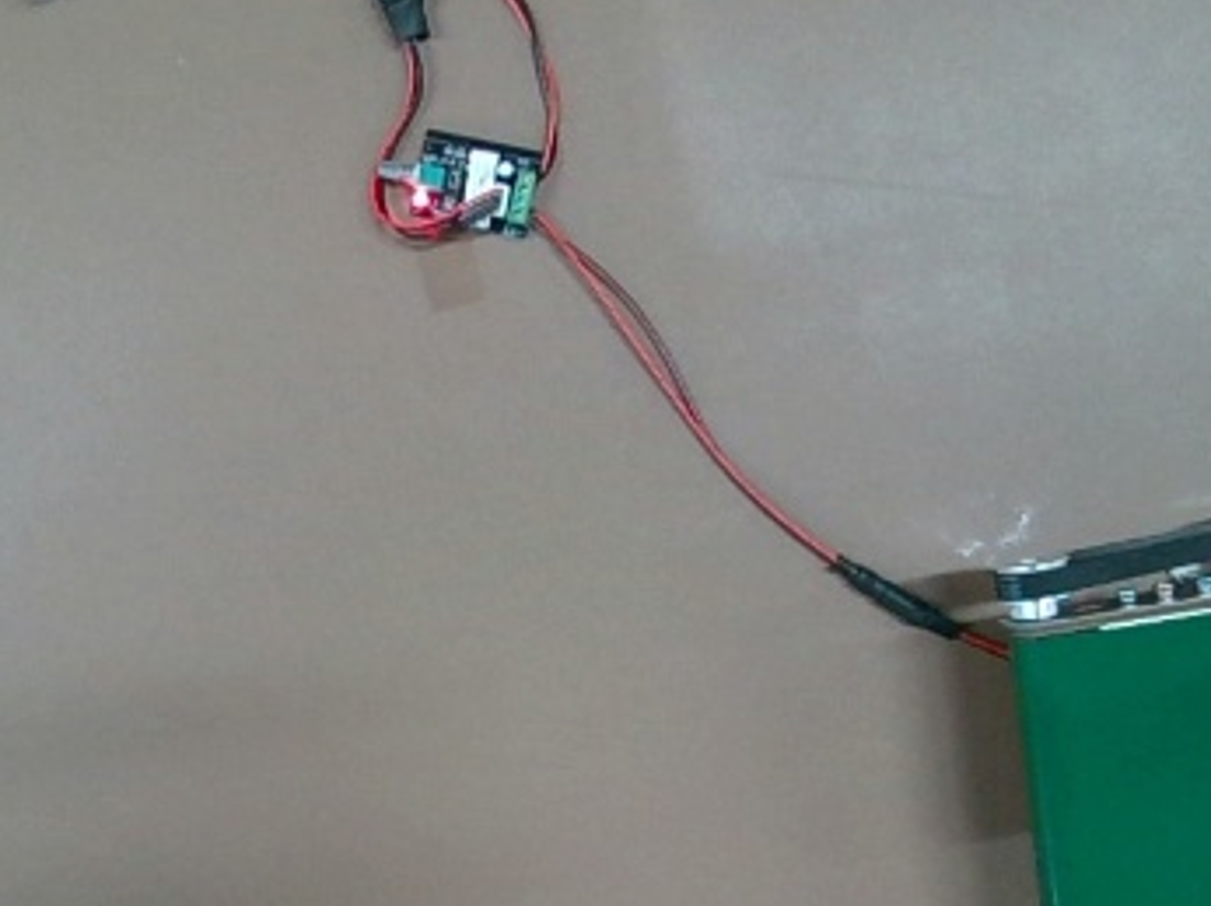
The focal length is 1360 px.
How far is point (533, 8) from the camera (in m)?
0.546
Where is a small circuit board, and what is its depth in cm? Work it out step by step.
Position in the image: (460, 169)
Opposite edges: (416, 172), (533, 196)
Span in pixels = √((533 − 416)² + (196 − 172)²) = 119 px
Real span ≈ 4.8 cm
Distance = focal length × real span ÷ span in pixels = 1360 × 4.8 ÷ 119 = 54.9 cm
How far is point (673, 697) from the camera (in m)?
0.584
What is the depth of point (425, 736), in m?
0.594
